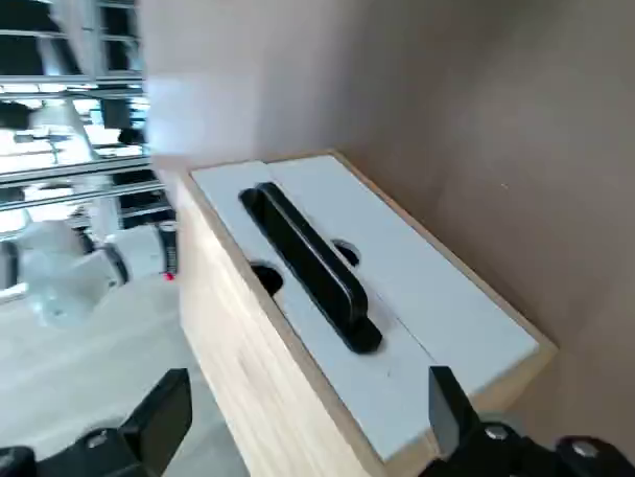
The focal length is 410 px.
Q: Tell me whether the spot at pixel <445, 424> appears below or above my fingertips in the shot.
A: below
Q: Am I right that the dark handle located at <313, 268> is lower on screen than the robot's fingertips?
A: no
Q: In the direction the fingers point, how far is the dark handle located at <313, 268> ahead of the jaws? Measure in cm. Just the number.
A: 16.5
